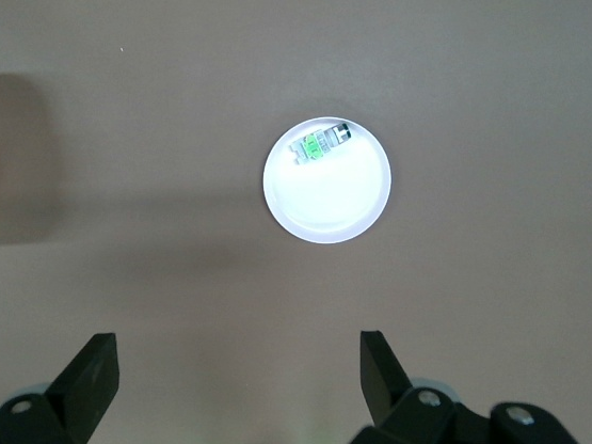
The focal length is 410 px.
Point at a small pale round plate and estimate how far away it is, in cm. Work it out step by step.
Pixel: (329, 199)
Opposite edges: (264, 180), (390, 180)
Size in the image = 390 - 264 = 126 px
Real size ≈ 18.5 cm
Distance from the camera = focal length × real size / size in the image = 410 × 18.5 / 126 = 60.2 cm
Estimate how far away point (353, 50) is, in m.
0.589
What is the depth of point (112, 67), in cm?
60.2
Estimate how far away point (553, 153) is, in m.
0.599
